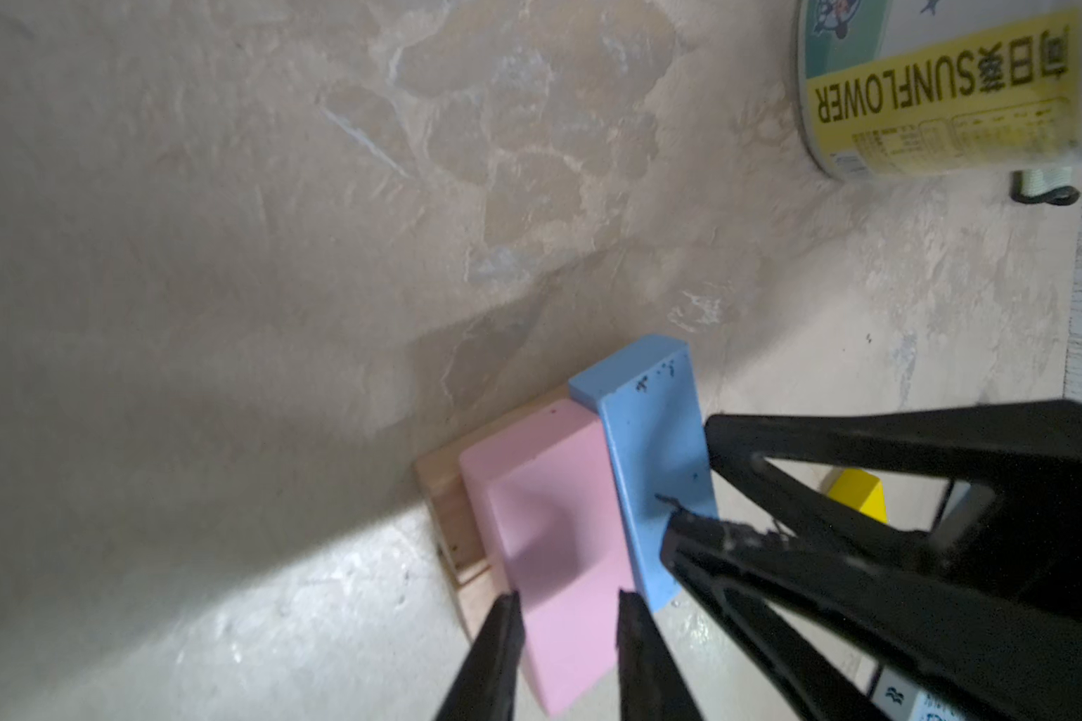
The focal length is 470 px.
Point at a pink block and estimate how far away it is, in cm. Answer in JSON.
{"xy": [538, 471], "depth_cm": 9.6}
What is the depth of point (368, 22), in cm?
9.6
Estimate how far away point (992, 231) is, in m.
0.296
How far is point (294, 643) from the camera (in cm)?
10.4
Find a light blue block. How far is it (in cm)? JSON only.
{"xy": [637, 386], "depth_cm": 10.9}
